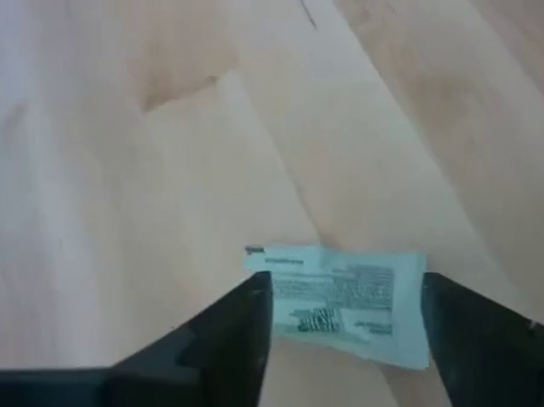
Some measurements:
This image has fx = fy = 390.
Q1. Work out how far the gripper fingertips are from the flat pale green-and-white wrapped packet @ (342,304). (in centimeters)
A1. 0.6 cm.

